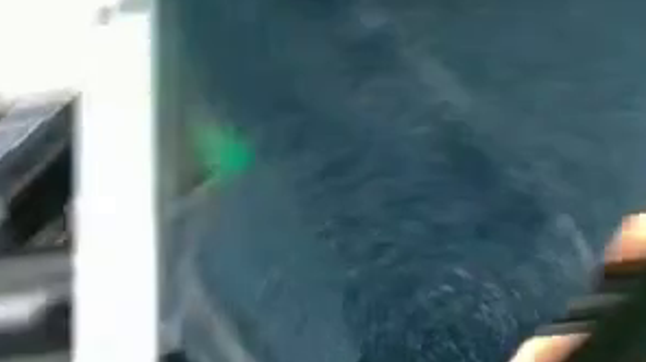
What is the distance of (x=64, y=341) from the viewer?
329mm

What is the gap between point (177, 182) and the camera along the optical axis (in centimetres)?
24.4

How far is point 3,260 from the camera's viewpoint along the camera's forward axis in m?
0.310

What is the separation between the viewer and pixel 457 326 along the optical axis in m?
0.083

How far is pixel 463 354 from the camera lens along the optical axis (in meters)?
0.081

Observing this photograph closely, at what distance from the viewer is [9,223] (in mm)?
315

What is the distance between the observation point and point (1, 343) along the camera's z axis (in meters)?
0.337

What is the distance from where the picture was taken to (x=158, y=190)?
0.237m
